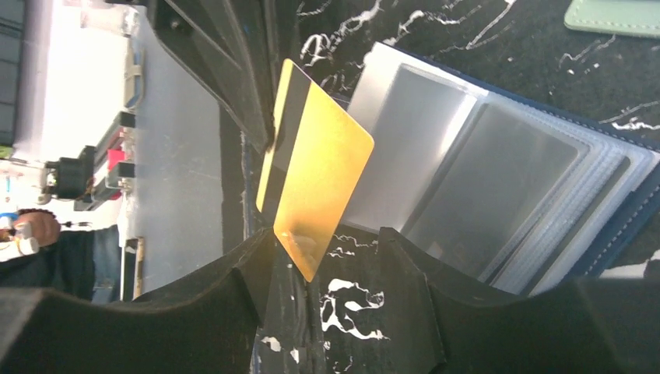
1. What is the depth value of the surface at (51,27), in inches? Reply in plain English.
From where the picture was taken, the surface at (51,27) is about 71.5 inches away.
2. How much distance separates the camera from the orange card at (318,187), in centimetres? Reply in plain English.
The orange card at (318,187) is at a depth of 13.1 centimetres.
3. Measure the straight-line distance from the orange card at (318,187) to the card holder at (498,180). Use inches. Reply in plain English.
The 3D distance between the orange card at (318,187) and the card holder at (498,180) comes to 3.2 inches.
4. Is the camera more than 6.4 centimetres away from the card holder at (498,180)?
Yep
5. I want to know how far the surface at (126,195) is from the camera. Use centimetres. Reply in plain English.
The distance from the camera to the surface at (126,195) is 71.3 centimetres.
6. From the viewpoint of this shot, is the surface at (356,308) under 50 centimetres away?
Yep
